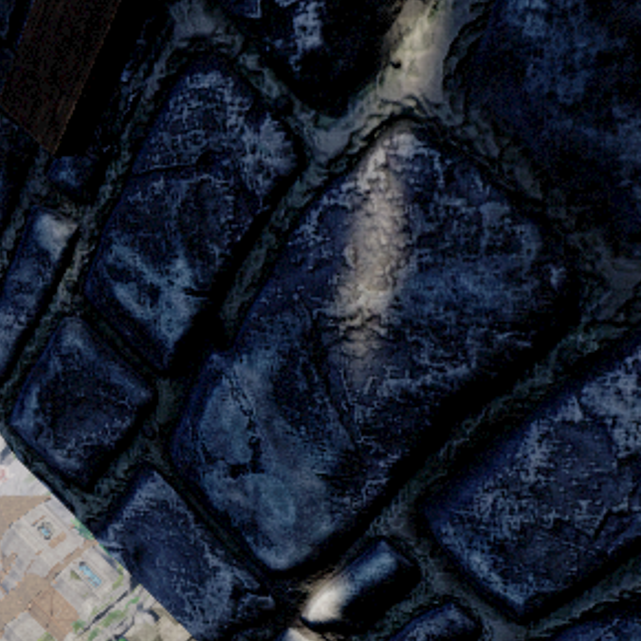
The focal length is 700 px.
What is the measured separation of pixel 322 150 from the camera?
1552mm

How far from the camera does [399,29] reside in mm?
1395

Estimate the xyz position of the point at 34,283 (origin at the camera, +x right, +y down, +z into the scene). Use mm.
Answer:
(-827, -104, 2098)

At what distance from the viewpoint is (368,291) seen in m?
1.61

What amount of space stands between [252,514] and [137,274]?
75cm

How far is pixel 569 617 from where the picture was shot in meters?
1.65

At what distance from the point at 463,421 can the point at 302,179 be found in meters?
0.66

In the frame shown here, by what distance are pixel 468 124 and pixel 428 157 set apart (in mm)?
103

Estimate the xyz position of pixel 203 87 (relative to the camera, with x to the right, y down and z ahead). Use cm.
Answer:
(-26, -52, 163)

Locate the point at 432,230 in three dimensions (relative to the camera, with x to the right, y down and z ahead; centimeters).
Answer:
(24, -19, 149)

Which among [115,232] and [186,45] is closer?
[186,45]

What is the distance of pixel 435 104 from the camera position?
1.41 metres

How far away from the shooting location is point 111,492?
2.26 metres

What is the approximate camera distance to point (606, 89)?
4.14ft

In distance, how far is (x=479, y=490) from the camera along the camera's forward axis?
1647 mm

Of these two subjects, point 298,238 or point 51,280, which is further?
point 51,280

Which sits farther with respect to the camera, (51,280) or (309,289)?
(51,280)

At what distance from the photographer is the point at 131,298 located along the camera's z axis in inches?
76.7

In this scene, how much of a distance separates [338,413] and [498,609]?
2.11 ft

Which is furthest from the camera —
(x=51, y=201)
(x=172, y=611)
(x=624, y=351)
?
(x=172, y=611)

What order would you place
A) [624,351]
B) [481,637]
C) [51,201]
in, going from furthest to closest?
1. [51,201]
2. [481,637]
3. [624,351]

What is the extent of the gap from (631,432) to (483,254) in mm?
485

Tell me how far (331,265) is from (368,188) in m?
0.20
